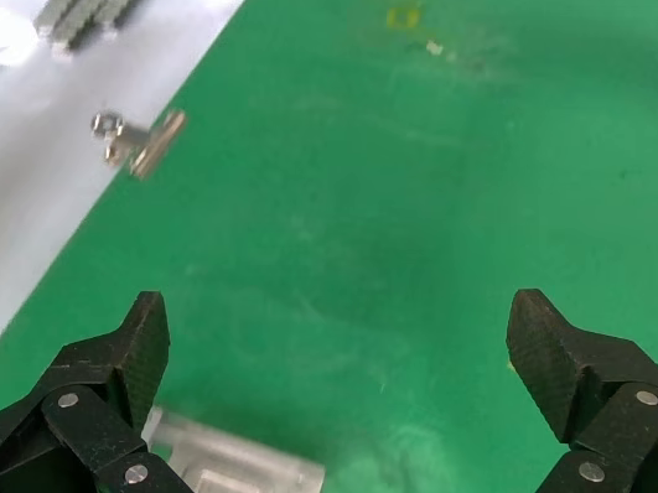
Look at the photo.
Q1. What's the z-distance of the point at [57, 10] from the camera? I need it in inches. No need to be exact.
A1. 25

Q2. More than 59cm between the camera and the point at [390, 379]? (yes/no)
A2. No.

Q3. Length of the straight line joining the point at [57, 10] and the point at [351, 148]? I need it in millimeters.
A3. 443

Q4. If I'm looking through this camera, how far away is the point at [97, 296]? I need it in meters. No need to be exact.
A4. 0.34

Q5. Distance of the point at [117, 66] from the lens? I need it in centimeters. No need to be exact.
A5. 59

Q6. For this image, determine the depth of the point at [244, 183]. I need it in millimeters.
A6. 401

